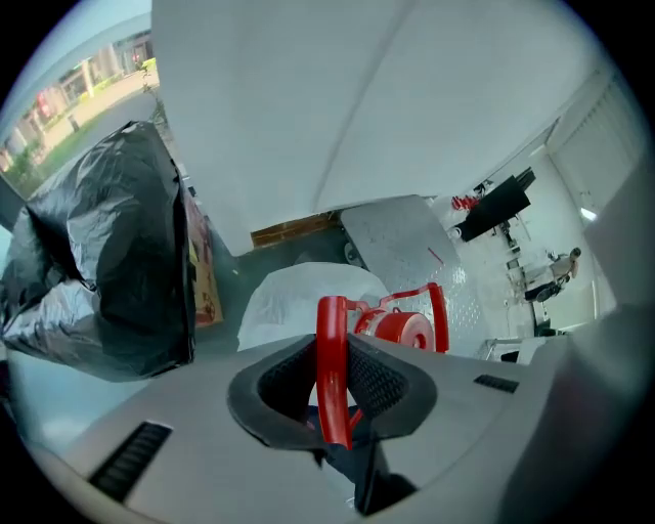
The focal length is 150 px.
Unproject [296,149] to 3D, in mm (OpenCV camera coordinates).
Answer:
(-69, -254, 306)

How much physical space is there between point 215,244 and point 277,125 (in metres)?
0.537

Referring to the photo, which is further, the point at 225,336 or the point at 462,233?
the point at 462,233

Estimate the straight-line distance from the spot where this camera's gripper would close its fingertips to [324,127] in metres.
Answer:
0.390

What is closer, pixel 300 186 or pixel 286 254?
pixel 300 186

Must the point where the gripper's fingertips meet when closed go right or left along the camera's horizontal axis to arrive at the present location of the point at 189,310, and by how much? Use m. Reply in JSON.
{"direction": "left", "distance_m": 0.275}

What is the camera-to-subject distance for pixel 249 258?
59.1 cm

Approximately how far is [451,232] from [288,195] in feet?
4.323

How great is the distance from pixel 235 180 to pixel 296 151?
154 mm

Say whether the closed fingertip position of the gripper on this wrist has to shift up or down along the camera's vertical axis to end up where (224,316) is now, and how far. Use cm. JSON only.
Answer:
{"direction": "down", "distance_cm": 15.4}

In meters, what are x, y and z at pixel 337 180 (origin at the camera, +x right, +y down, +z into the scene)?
(0.034, -0.260, 0.467)

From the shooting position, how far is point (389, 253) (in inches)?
22.97

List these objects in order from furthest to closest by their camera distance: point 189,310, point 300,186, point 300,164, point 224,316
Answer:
point 224,316
point 300,186
point 300,164
point 189,310

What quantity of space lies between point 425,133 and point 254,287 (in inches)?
33.13

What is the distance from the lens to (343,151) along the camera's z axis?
0.367 metres

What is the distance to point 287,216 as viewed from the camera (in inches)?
20.39

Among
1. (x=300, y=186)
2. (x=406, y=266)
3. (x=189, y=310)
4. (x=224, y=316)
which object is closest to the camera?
(x=189, y=310)

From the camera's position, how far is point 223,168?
258 millimetres

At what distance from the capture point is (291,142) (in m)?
0.285

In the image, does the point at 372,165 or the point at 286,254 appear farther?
the point at 286,254

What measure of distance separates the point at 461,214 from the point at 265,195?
157.3 centimetres

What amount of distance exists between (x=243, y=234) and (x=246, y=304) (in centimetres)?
25.7

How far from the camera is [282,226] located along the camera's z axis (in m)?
0.572

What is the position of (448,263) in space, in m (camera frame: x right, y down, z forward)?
(0.646, 0.015, 0.695)

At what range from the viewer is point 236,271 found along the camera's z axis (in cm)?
56.0

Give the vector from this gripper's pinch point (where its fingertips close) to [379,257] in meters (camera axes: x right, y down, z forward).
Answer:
(0.189, -0.066, 0.453)

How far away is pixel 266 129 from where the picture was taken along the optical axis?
0.764 feet
